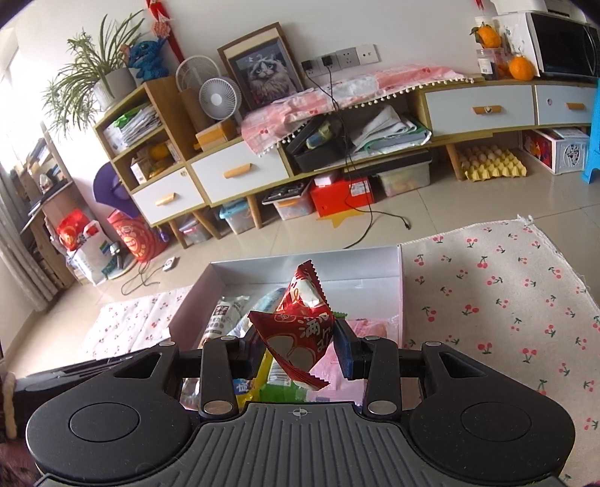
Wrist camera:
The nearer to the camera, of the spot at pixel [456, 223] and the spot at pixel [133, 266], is the spot at pixel [456, 223].
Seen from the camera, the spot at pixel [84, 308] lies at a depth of 141.0 centimetres.
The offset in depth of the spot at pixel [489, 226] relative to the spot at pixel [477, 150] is -69.0 centimetres.
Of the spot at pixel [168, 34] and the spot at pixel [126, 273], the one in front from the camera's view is the spot at pixel [168, 34].
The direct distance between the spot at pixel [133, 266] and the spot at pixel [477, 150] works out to 189.4 centimetres.
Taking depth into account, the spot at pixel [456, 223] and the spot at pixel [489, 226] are 57.3 centimetres apart.
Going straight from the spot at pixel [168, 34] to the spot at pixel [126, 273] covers 131.6 centimetres.
